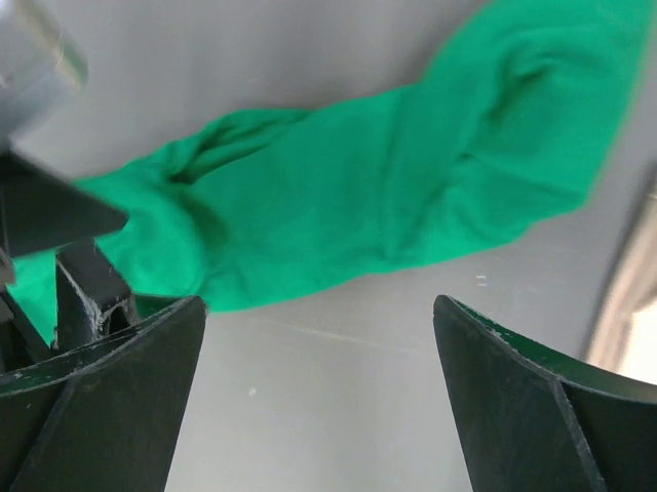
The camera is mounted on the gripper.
In camera coordinates, the surface at 248,122 has a depth of 0.265 meters.
The real-world distance between the surface at 371,47 and the surface at 623,237 is approximately 0.191 meters.
The actual distance between the surface at 395,420 and the surface at 293,456 is close to 0.090 meters.
Measured point to point, the surface at 389,85 and the surface at 248,122 are 0.094 meters apart.
Measured from the camera, the surface at 371,47 is 0.246 meters away.
The distance from the camera to the surface at 623,237 is 0.238 meters.
The surface at 639,133 has a depth from the camera of 0.226 meters.
